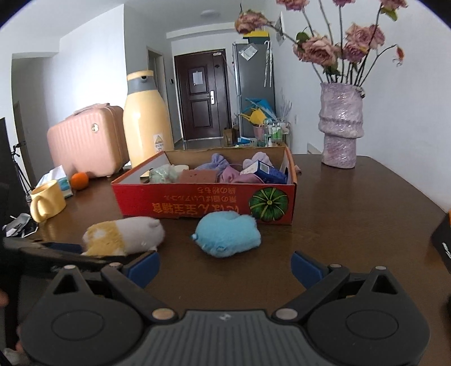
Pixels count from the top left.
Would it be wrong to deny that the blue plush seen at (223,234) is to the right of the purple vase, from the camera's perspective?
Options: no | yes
no
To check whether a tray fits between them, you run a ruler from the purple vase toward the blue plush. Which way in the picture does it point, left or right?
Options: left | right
left
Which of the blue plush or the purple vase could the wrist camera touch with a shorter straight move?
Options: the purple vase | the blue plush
the blue plush
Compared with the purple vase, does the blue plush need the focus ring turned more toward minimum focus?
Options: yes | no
yes
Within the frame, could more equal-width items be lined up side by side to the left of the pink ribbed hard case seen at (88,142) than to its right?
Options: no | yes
no
